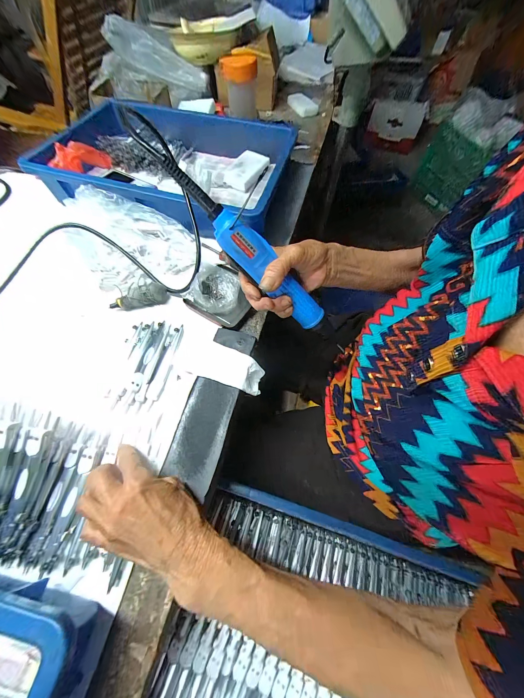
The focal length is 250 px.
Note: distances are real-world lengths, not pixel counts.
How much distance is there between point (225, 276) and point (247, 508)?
356 millimetres

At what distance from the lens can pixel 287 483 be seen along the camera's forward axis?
1.218 ft

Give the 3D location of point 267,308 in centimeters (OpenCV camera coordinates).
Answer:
(0.7, -4.7, 28.0)

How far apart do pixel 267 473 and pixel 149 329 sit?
0.921ft

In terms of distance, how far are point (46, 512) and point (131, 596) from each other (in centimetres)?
11.5

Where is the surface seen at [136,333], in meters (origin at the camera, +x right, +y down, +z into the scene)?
(-0.178, -0.022, 0.350)

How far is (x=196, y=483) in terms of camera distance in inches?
10.19

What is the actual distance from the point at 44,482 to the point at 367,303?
1.752ft

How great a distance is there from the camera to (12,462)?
9.09 inches

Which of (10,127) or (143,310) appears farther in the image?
(10,127)

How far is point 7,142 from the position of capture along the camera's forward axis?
2.869 ft

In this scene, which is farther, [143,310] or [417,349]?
[143,310]

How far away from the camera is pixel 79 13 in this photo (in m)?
1.061

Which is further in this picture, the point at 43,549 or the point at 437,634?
the point at 43,549

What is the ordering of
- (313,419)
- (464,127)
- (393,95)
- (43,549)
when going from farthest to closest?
(393,95), (464,127), (313,419), (43,549)

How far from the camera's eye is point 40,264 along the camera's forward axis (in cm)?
38.1

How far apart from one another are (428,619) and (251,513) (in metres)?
0.230

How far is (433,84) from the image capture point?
167.6 cm

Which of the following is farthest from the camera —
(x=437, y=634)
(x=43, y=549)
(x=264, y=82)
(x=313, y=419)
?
(x=264, y=82)

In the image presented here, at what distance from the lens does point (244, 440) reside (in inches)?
16.32

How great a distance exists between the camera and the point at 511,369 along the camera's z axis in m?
0.153

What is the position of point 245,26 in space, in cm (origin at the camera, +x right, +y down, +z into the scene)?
(-4.3, -84.4, 64.1)

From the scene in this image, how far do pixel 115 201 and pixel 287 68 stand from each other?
2.911 feet
